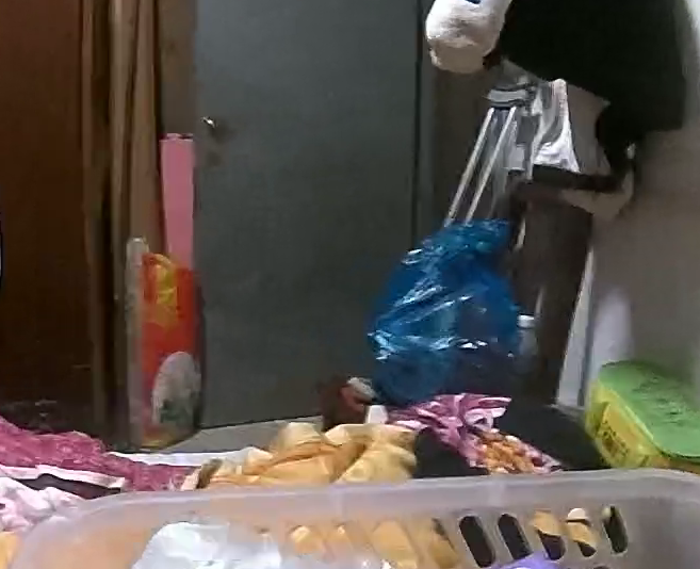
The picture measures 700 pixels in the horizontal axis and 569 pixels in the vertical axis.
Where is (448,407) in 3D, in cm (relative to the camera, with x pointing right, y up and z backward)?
(16.4, -20.2, -131.0)

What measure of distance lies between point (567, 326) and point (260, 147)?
1316 millimetres

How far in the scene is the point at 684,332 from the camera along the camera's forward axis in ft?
4.251

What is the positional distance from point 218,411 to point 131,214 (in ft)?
2.415

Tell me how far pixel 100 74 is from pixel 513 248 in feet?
4.600

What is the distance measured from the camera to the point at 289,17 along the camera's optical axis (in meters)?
2.558

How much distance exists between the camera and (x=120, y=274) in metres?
2.449

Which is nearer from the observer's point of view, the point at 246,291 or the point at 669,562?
the point at 669,562

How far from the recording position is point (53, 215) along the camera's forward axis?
7.172ft

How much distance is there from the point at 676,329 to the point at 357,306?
155.9 centimetres

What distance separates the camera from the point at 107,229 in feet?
8.038

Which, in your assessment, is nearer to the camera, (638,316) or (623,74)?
(623,74)

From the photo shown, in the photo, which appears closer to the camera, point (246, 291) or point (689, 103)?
point (689, 103)

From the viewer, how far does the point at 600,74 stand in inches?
47.82

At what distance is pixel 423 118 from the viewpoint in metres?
2.759

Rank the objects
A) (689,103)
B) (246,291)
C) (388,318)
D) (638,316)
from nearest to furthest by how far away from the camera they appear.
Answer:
(689,103)
(638,316)
(388,318)
(246,291)

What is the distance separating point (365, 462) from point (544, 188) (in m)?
0.689

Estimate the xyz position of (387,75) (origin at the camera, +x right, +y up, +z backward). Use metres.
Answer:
(0.133, 0.726, -2.690)

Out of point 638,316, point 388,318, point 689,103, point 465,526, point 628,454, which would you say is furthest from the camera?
point 388,318

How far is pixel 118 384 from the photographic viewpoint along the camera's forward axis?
2.445m

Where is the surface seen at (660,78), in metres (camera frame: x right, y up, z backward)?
(0.519, 0.364, -1.249)

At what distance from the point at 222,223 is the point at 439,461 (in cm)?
162.6

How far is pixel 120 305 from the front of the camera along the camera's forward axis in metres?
2.444
